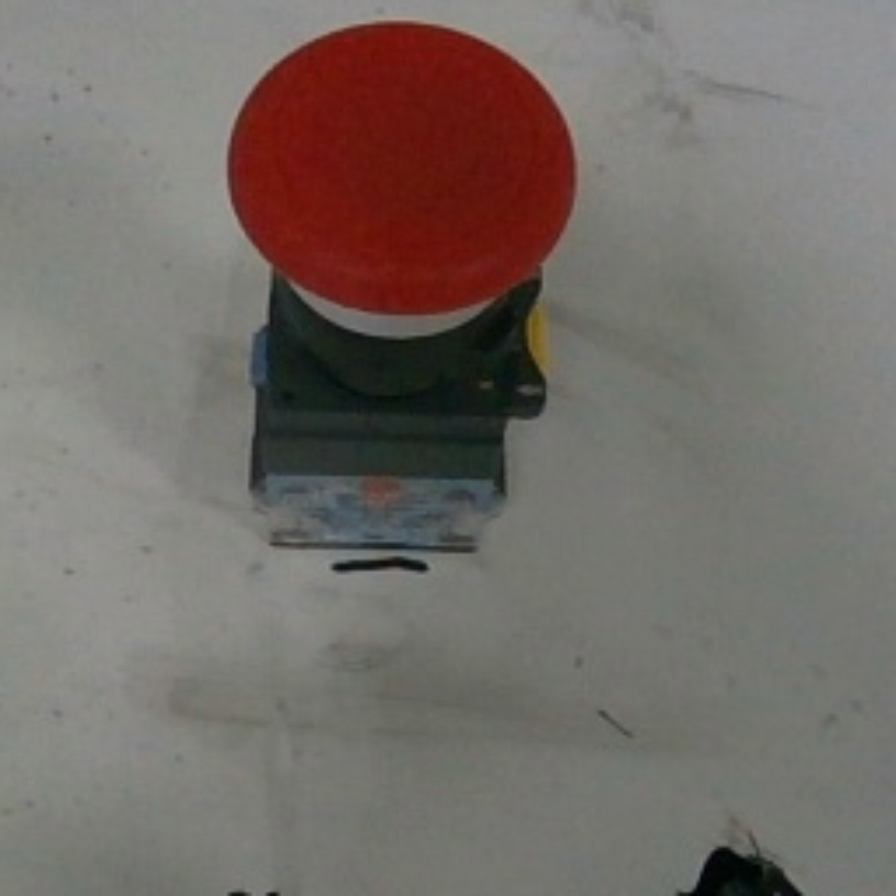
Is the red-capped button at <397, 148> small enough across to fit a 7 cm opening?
yes
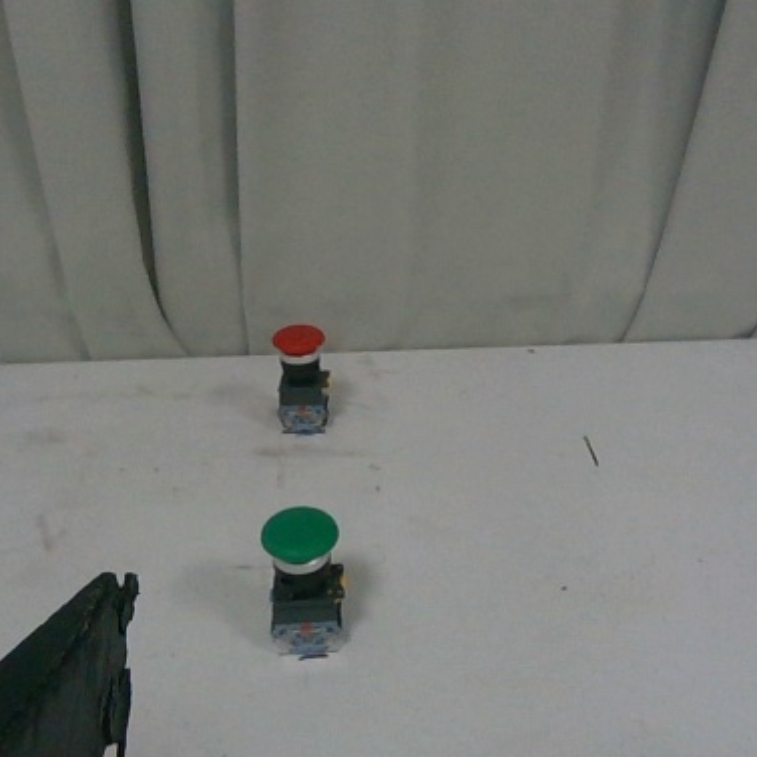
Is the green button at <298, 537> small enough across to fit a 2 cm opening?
no
